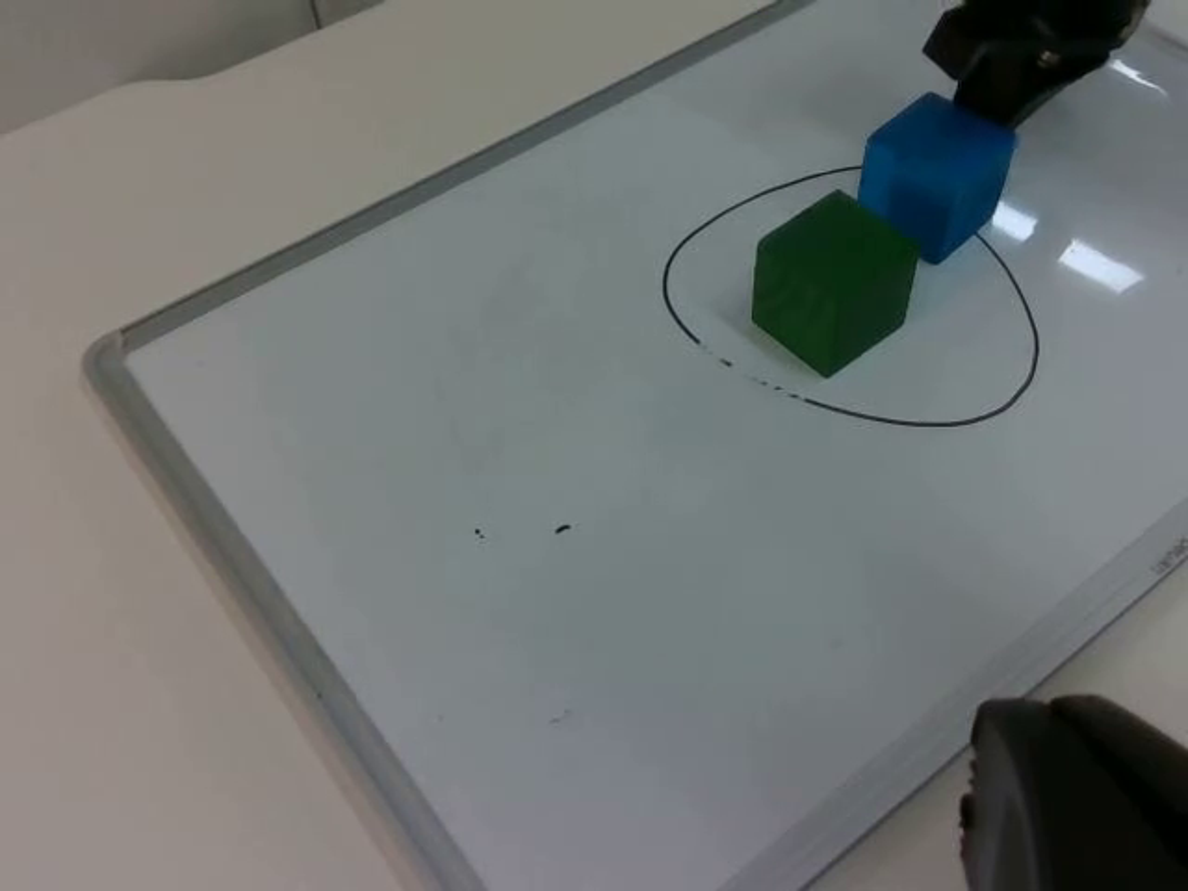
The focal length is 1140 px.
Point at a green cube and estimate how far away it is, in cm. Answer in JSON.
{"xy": [834, 284], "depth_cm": 47.0}
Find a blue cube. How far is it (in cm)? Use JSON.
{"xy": [938, 169], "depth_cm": 50.5}
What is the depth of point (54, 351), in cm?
54.9
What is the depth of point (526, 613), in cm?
44.3
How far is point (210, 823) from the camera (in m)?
0.399
